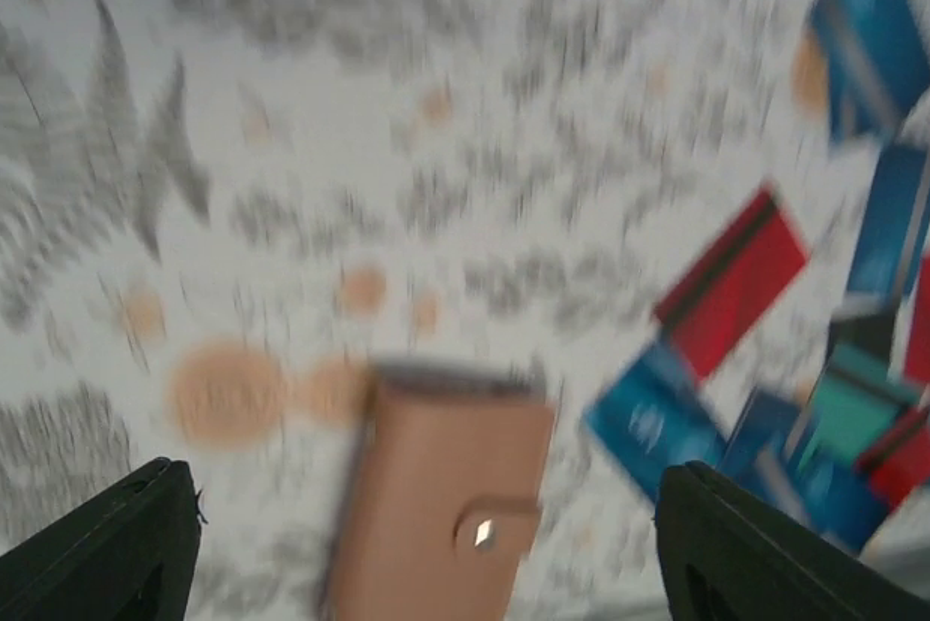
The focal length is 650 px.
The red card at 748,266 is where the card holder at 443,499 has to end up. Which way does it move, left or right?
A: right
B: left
A
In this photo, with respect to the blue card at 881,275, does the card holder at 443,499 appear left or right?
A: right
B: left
B
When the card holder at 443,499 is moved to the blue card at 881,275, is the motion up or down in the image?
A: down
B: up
B
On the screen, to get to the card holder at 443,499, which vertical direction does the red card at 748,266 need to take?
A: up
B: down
B
